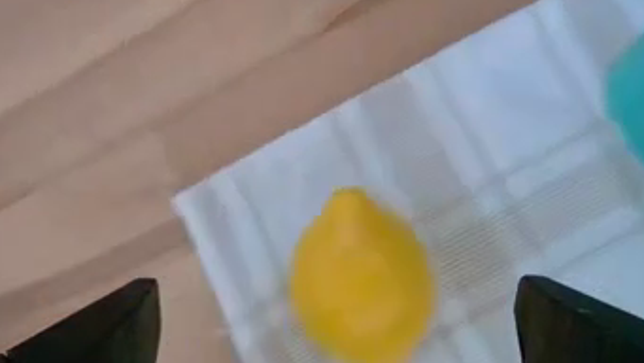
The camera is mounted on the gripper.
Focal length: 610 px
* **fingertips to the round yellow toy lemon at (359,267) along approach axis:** 0.056 meters.
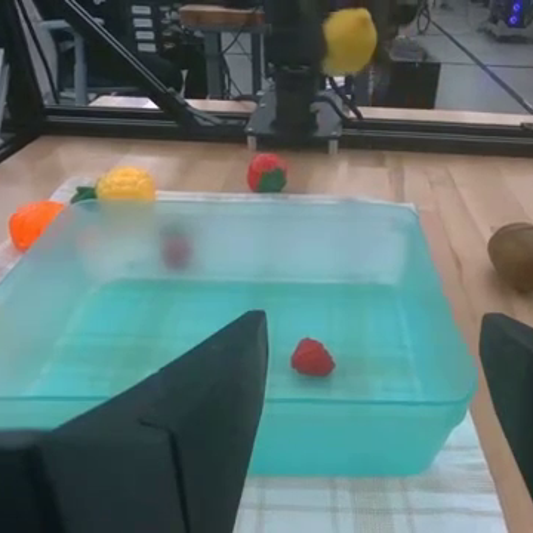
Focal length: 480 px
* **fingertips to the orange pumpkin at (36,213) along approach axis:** 0.288 meters.
